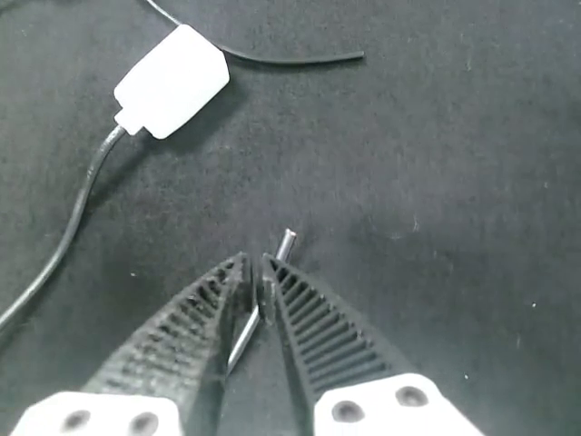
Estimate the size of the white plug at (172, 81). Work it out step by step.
True size ≈ 5.6 cm
Edge pixels: (124, 128), (212, 44)
Size in pixels = sqrt((212 - 124)^2 + (128 - 44)^2) = 122 px
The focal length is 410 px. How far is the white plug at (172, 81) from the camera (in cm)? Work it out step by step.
Depth = focal length * true size / size in pixels = 410 * 5.6 / 122 = 18.8 cm
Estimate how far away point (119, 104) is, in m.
0.21
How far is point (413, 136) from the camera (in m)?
0.19
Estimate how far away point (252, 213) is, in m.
0.19
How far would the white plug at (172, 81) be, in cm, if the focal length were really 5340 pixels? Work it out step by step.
Depth = focal length * true size / size in pixels = 5340 * 5.6 / 122 = 245.1 cm
